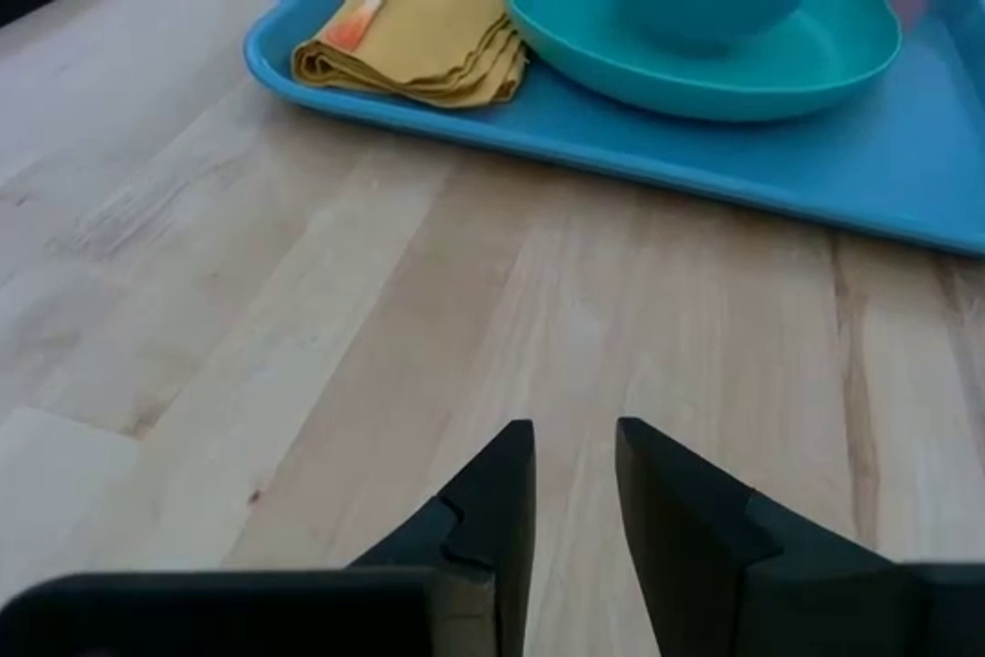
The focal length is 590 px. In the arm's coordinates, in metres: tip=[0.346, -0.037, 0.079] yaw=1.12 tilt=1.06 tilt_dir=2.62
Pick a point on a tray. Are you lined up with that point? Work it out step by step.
Tray: at (942, 165)
Spot straight below the gripper: (515, 590)
Error right in the picture ≈ 0.239 m
Error up in the picture ≈ 0.228 m
Picture right, in the arm's axes = (cos(yaw), sin(yaw)) = (cos(1.12), sin(1.12)) = (0.436, 0.900)
Picture up, in the arm's axes = (-sin(yaw), cos(yaw)) = (-0.900, 0.436)
Move = error right · picture right + error up · picture up = 0.239 · (0.436, 0.900) + 0.228 · (-0.900, 0.436) = (-0.101, 0.315) m
New position = tip + move = (0.346, -0.037) + (-0.101, 0.315) = (0.245, 0.278) m
Distance to move = √((-0.101)² + 0.315²) = 0.331 m
Lined up (within 0.02 m)? 0.331 ≥ 0.02, so no
